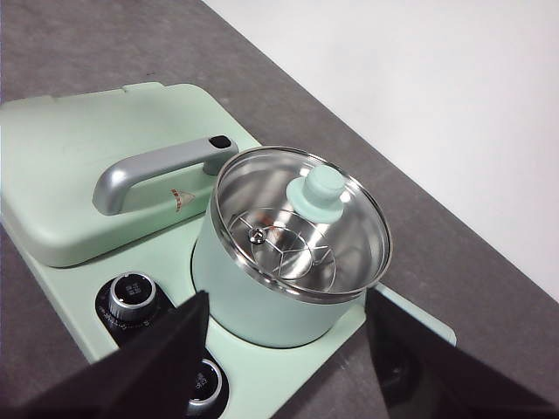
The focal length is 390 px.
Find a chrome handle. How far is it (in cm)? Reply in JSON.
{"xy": [214, 150], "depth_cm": 36.5}
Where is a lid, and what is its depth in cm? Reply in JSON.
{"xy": [293, 248], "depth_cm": 37.7}
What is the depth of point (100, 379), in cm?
7.4
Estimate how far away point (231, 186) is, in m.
0.34
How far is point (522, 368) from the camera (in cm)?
49.7
